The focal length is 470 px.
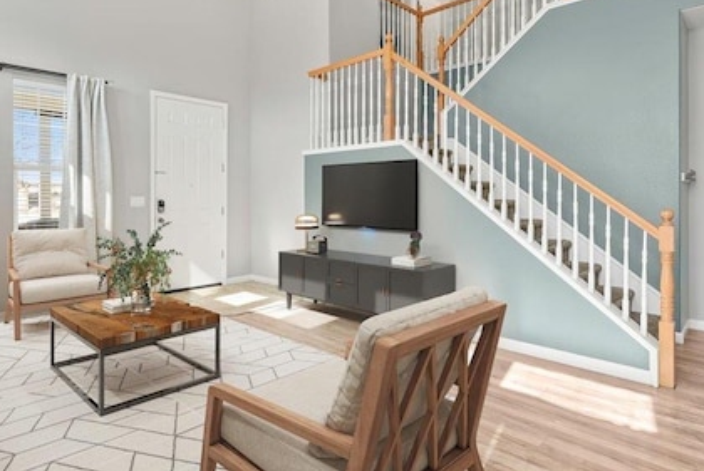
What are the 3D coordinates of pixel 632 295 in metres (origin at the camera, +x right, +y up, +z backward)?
(2.25, -0.48, -3.85)

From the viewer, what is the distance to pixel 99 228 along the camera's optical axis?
5252 mm

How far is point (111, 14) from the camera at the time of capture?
535cm

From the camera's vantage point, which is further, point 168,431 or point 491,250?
point 491,250

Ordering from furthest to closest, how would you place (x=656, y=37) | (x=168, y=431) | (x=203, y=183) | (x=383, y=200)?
(x=203, y=183) > (x=383, y=200) > (x=656, y=37) > (x=168, y=431)

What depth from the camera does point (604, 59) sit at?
4.17 m

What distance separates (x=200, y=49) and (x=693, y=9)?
5408 mm

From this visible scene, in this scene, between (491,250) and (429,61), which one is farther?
(429,61)

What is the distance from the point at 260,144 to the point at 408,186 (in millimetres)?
2828

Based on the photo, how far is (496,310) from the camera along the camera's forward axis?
163 centimetres

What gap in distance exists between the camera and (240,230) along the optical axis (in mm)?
6775

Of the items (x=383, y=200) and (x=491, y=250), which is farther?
(x=383, y=200)

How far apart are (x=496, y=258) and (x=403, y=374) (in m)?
2.85

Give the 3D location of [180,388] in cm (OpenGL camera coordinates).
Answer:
(-110, -97, -308)

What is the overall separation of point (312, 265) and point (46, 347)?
7.97ft

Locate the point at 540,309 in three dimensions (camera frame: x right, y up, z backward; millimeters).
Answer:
(1457, -561, -3710)

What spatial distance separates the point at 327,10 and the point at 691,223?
4599mm

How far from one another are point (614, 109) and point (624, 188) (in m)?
0.70

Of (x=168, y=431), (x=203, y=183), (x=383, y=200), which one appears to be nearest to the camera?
(x=168, y=431)

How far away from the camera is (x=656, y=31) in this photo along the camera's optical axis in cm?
387

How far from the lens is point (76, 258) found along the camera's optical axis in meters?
4.73

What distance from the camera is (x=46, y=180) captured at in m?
5.09

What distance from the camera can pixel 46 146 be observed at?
5.06 metres
